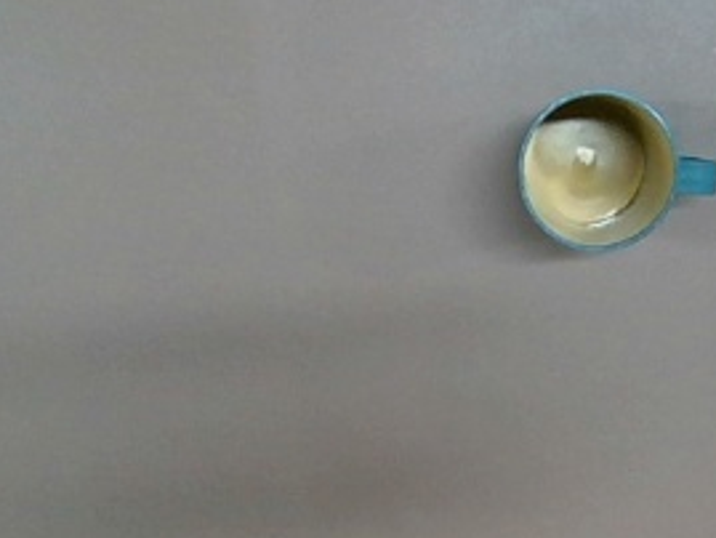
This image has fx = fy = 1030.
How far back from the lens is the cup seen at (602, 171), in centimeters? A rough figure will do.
61 cm

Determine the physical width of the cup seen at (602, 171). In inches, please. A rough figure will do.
4 in

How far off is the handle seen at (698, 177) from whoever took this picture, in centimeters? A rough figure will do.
59 cm

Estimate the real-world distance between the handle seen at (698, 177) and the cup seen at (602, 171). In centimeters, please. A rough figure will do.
6 cm

